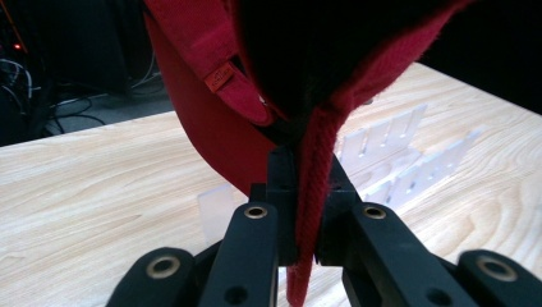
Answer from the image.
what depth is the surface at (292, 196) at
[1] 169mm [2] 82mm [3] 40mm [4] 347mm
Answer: [2] 82mm
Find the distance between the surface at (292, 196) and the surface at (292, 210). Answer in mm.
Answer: 4mm
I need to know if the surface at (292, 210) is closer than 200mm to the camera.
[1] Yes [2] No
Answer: [1] Yes
